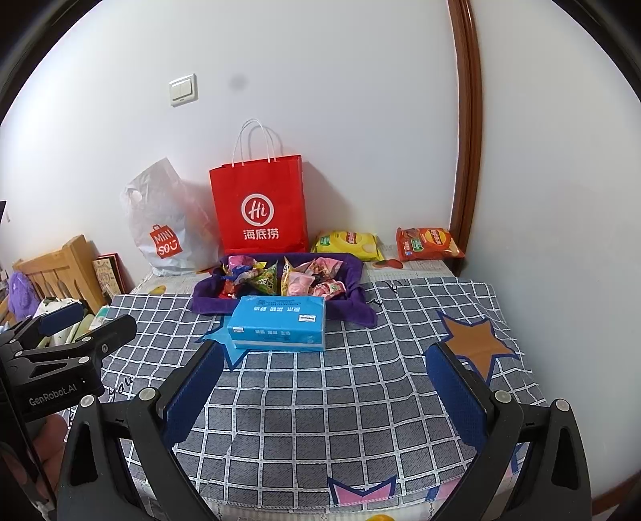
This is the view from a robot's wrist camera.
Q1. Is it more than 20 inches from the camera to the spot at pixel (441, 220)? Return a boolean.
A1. True

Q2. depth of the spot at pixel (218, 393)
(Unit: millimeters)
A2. Around 309 millimeters.

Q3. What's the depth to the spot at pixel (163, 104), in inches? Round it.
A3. The camera is 19 inches from the spot at pixel (163, 104).

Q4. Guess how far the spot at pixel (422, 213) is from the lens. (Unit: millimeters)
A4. Its depth is about 698 millimeters.

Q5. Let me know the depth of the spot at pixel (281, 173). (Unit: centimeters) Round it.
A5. Roughly 53 centimeters from the viewpoint.

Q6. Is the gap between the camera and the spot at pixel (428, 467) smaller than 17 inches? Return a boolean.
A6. True

